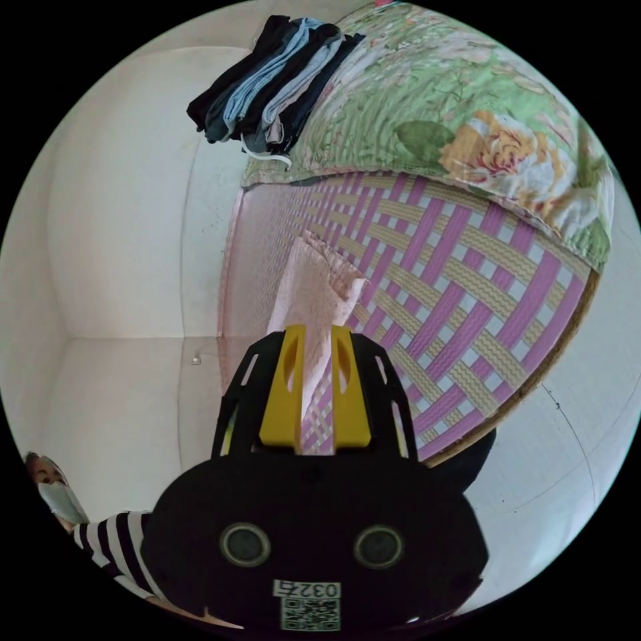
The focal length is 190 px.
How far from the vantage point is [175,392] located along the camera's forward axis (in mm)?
1630

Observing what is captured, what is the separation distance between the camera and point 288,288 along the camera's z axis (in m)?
0.38

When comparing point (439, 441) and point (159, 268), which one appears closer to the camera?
point (439, 441)

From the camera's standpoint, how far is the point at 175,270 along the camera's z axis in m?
1.51

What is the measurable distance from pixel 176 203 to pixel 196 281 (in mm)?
815

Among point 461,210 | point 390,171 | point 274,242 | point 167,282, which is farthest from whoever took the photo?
point 167,282

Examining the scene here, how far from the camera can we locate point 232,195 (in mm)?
1314

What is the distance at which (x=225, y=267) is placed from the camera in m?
1.71

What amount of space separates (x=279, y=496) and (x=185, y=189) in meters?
1.98

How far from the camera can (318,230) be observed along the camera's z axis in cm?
30.3

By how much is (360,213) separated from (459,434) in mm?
265

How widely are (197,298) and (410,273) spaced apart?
2.24 meters

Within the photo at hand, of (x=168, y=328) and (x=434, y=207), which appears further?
(x=168, y=328)

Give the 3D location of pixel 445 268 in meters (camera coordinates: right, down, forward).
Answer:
(0.103, -0.050, 0.132)

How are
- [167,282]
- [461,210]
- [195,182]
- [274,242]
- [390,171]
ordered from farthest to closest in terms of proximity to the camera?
1. [167,282]
2. [195,182]
3. [274,242]
4. [390,171]
5. [461,210]

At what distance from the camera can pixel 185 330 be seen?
2.03 m

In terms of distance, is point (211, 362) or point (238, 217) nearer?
point (238, 217)

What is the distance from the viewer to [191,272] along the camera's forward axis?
5.286ft

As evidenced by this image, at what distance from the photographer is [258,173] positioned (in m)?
0.72

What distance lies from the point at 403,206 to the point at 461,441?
22.8 centimetres

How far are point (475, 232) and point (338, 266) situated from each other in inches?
6.70

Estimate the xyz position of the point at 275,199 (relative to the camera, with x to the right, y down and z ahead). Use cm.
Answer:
(-16.1, -45.6, 56.1)

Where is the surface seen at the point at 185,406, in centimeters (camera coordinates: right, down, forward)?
(-142.6, 80.8, 158.2)
